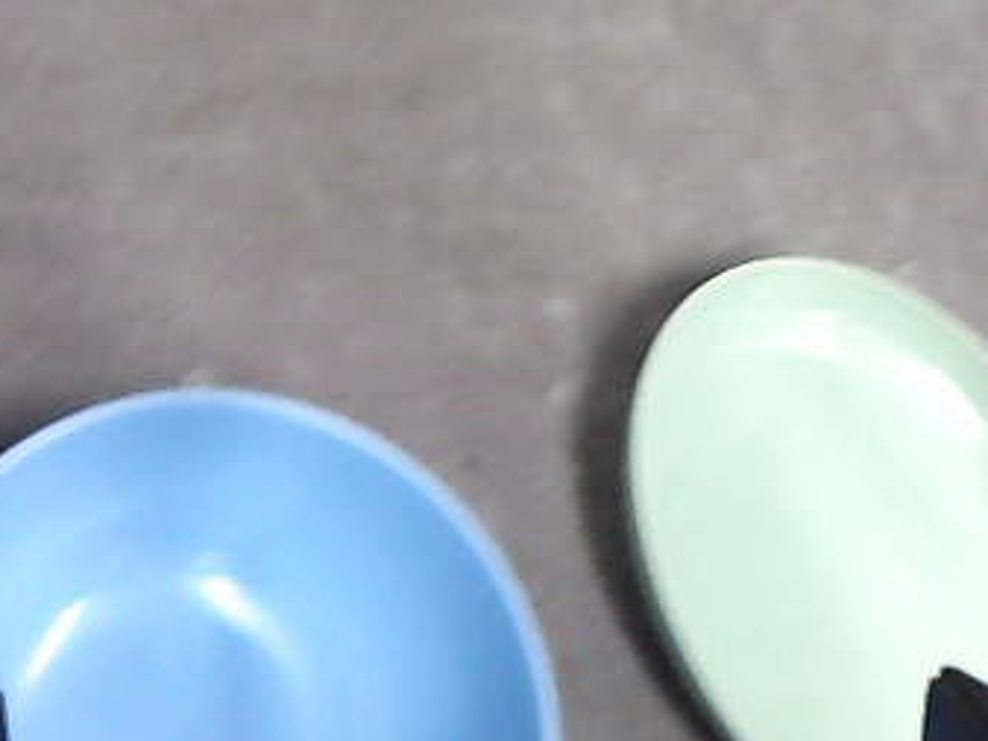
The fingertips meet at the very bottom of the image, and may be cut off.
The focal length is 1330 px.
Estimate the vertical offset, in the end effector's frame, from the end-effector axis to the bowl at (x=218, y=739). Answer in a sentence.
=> In gripper coordinates, the vertical correction needed to align with the bowl at (x=218, y=739) is 4.3 in down.
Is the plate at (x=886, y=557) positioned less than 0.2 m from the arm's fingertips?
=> No.
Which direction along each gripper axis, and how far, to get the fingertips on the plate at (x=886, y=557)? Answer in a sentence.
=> Measured from the fingertips in the tool frame, the plate at (x=886, y=557) lies 5.2 in to the right, 5.0 in down and 10.9 in forward.
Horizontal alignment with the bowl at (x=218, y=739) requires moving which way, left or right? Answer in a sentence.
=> In the photo, the bowl at (x=218, y=739) is found to the left of the gripper.
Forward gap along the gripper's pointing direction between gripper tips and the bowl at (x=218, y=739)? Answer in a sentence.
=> The forward offset of the bowl at (x=218, y=739) from the gripper's fingertips along the approach axis is 6.0 in.
